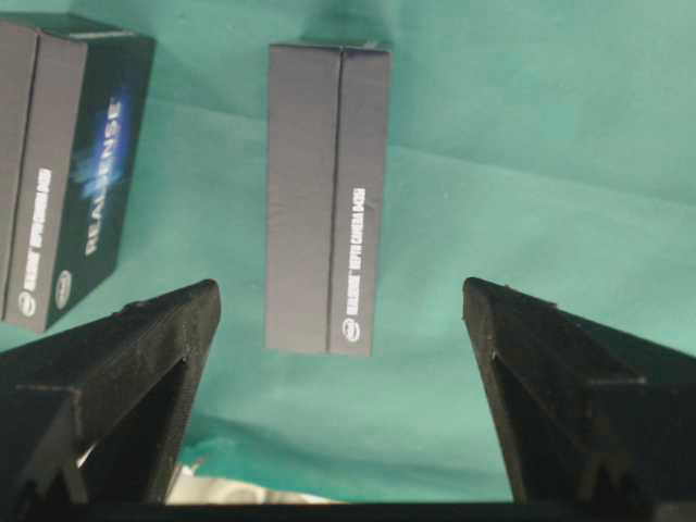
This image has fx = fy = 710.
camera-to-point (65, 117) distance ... 31 cm.
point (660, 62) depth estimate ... 37 cm.
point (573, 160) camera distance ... 39 cm.
